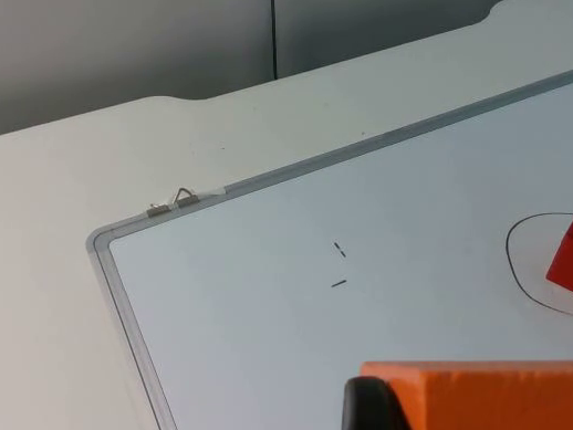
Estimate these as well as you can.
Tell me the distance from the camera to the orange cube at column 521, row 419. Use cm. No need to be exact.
10
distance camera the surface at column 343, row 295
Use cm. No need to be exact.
51
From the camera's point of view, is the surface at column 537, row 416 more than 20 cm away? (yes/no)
No
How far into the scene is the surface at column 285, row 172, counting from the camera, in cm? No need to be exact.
61
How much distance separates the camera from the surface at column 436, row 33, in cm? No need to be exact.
85
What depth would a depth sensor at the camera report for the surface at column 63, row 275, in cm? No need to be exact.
54
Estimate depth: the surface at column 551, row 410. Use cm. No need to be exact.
10
